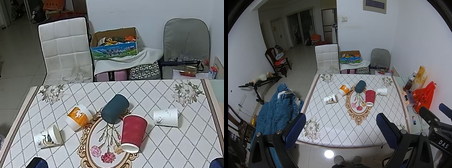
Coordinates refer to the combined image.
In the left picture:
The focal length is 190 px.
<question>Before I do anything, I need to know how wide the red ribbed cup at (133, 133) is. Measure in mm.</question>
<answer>79</answer>
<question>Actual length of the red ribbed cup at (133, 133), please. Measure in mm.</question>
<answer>133</answer>
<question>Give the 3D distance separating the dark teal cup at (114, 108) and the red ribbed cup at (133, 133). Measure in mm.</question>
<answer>137</answer>
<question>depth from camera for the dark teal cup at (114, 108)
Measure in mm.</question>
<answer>725</answer>
